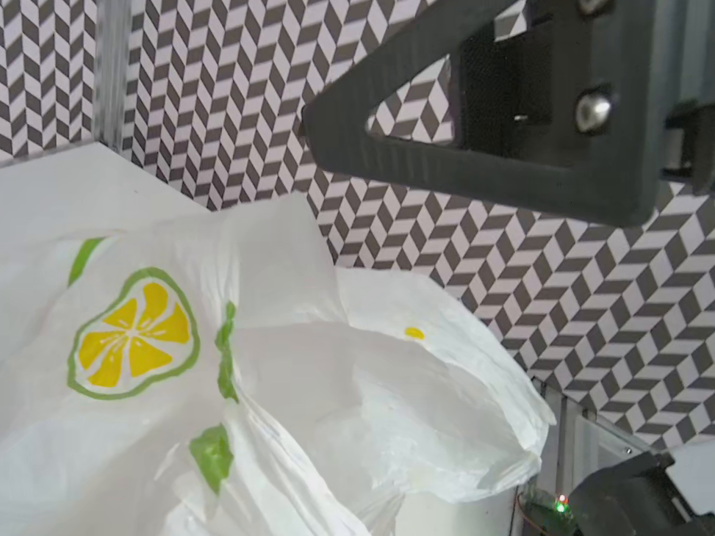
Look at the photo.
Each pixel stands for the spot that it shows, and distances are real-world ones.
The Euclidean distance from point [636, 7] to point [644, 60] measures 10 millimeters.
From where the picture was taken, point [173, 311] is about 204 millimeters away.
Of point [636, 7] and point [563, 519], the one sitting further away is point [563, 519].
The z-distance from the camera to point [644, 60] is 123 millimeters.
